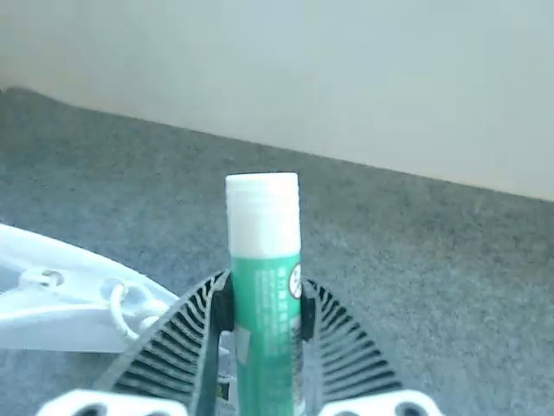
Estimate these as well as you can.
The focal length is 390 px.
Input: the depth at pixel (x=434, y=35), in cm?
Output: approx. 34.9 cm
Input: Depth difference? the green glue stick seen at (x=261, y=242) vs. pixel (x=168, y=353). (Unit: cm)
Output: approx. 2.2 cm
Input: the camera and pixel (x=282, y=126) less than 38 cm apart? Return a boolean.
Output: false
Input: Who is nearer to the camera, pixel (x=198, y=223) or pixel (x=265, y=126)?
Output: pixel (x=198, y=223)
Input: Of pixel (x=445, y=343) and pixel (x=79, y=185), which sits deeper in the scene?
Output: pixel (x=79, y=185)
